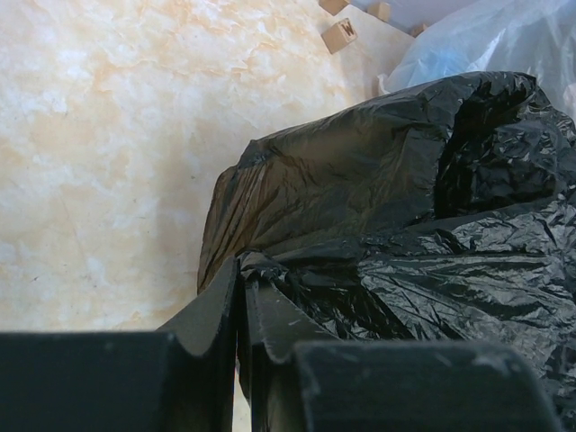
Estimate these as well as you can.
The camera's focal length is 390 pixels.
**The gripper tips — how far from the bagged bin at (417,211)?**
8.4 cm

